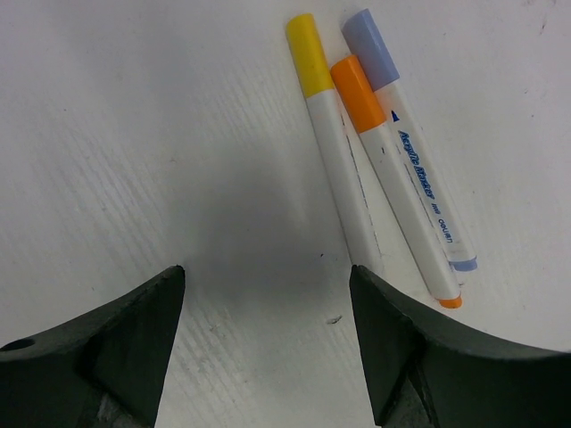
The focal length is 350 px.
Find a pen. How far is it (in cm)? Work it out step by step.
Location: (361, 33)
Edges: (398, 148), (424, 137)
Apparent size = √((424 − 398)² + (148 − 137)²) = 28 px
Actual size ≈ 1.1 cm
Depth = focal length × actual size ÷ apparent size = 350 × 1.1 ÷ 28 = 13.8 cm
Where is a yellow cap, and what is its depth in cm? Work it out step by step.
Location: (308, 53)
Edges: (294, 59), (322, 50)
Apparent size = √((322 − 294)² + (59 − 50)²) = 29 px
Actual size ≈ 1.2 cm
Depth = focal length × actual size ÷ apparent size = 350 × 1.2 ÷ 29 = 14.5 cm
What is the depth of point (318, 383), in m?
0.167
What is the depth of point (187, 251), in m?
0.152
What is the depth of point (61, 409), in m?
0.064
